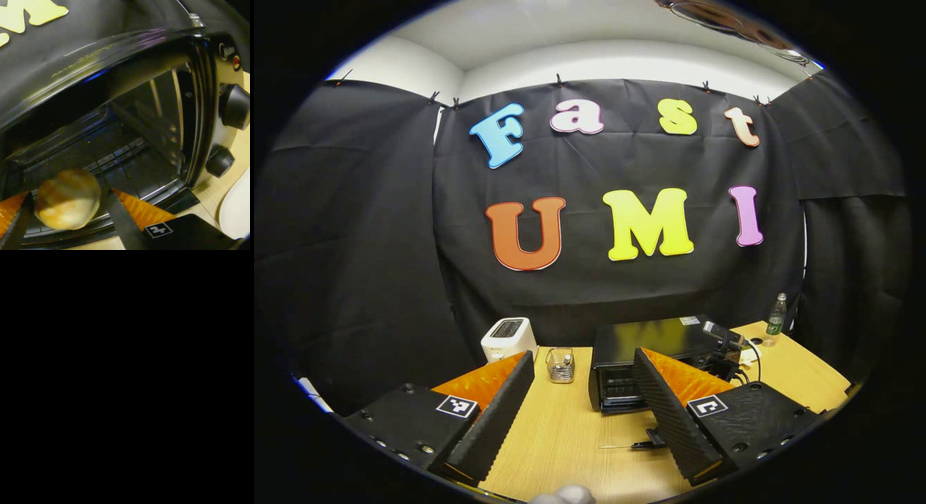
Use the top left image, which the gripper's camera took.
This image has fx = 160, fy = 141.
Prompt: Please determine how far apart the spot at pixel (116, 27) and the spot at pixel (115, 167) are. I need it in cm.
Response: Around 53.8 cm.

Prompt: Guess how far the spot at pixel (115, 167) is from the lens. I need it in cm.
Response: Around 22.2 cm.

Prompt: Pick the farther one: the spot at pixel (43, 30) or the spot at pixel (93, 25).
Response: The spot at pixel (93, 25).

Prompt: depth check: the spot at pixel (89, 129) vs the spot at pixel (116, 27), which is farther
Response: The spot at pixel (116, 27).

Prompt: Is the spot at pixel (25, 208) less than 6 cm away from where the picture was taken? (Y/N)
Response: N.

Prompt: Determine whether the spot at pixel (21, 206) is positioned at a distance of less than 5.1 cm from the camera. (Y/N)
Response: N.

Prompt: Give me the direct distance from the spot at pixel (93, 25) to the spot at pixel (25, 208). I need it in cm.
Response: Around 58.4 cm.

